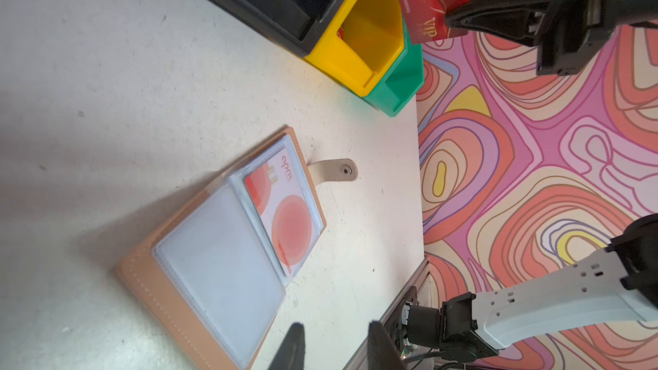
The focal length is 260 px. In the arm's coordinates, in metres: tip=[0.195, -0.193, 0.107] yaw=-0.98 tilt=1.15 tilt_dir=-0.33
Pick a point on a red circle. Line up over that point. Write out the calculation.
Red circle: pixel (288, 210)
Where the gripper would land: (189, 306)
Offset right in the image ≈ 0.083 m
Offset up in the image ≈ 0.050 m
Image right, in the arm's axes = (cos(yaw), sin(yaw)) = (cos(-0.98), sin(-0.98)) = (0.557, -0.830)
Image up, in the arm's axes = (-sin(yaw), cos(yaw)) = (0.830, 0.557)
Move = offset right * image right + offset up * image up = 0.083 * (0.557, -0.830) + 0.050 * (0.830, 0.557) = (0.088, -0.041) m
New position = tip + move = (0.195, -0.193) + (0.088, -0.041) = (0.283, -0.234) m
Distance to move = sqrt(0.088^2 + (-0.041)^2) = 0.097 m
Lined up to begin with (within 0.02 m)? 0.097 >= 0.02, so no
